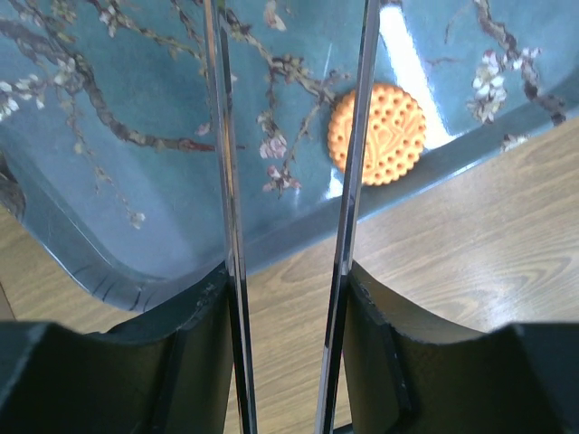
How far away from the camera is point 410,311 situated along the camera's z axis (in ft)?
0.29

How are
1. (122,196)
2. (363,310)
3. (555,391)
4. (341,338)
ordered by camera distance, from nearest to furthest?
(555,391)
(363,310)
(341,338)
(122,196)

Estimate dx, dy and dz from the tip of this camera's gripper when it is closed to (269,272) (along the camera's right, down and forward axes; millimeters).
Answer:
(-13, 15, 69)

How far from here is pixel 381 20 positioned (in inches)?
6.26

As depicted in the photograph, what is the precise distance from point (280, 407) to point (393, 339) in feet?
0.76

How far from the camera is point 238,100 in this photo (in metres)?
0.17

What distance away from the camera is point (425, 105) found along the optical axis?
17.5 centimetres

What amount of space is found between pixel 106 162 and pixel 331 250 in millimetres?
133

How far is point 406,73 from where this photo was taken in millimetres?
169

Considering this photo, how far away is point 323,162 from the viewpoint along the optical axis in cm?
18.5

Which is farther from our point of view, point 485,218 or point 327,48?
point 485,218

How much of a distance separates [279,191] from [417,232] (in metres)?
0.09

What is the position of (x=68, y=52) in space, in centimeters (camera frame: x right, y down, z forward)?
(-10.4, -7.7, 16.2)

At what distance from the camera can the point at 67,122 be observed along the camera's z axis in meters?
0.17

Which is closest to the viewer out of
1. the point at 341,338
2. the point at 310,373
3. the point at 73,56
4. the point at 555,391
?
the point at 555,391

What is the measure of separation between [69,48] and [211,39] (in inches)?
2.59

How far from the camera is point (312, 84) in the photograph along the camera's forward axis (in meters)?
0.17

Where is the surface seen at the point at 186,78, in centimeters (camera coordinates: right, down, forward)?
(-5.0, -6.7, 16.7)

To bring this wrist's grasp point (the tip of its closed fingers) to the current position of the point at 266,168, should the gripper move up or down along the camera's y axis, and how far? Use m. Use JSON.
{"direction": "up", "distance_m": 0.045}

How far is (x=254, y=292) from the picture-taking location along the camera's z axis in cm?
22.4

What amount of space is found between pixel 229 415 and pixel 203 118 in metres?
0.22

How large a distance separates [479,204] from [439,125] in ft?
0.18

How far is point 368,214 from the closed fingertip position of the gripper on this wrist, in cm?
5.7

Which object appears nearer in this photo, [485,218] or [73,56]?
[73,56]

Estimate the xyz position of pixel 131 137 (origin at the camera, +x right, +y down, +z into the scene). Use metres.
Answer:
(-0.082, -0.041, 0.178)

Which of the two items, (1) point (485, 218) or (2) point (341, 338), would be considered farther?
(1) point (485, 218)

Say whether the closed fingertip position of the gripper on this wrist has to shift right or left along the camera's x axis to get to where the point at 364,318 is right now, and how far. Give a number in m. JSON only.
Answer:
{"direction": "right", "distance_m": 0.020}
